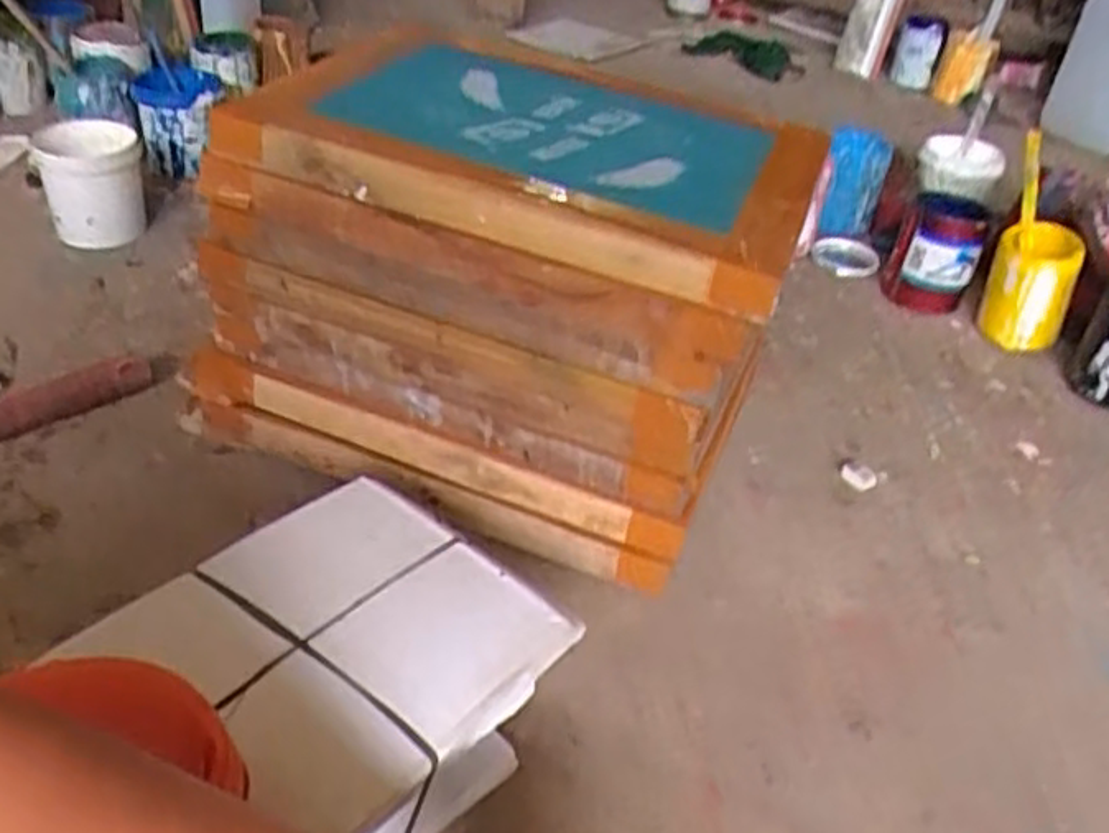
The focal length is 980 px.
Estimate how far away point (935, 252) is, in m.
1.177
